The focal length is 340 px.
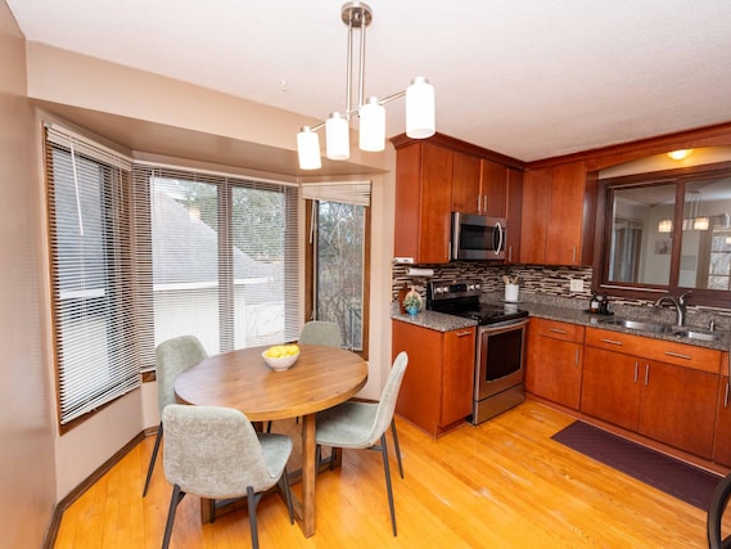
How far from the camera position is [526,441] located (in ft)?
8.27

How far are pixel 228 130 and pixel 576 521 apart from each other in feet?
9.90

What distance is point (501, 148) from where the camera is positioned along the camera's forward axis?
2977 mm

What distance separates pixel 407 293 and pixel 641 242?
7.33ft

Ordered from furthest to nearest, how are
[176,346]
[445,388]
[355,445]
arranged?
[445,388]
[176,346]
[355,445]

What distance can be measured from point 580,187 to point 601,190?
0.34 meters

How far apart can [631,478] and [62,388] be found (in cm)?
348

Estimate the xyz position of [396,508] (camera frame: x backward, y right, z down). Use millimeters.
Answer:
(-1880, 178, 1314)

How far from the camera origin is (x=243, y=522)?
180 centimetres

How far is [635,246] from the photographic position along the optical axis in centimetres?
305

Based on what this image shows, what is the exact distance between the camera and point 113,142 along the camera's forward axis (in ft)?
7.37

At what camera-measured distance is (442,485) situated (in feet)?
6.77

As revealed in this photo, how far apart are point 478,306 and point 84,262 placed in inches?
122

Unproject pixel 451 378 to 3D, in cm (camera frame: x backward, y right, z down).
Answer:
(-255, 67, 80)

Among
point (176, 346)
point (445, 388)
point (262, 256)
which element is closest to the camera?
point (176, 346)

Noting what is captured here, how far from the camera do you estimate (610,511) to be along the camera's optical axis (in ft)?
6.07

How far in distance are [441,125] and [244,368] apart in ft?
7.01

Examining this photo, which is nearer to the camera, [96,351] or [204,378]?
[204,378]

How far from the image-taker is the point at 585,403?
277 centimetres

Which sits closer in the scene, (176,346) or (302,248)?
(176,346)

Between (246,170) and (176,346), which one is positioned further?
(246,170)

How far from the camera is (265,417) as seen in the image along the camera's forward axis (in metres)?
1.44

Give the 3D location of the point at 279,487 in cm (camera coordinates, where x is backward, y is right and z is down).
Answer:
(-197, -49, 124)
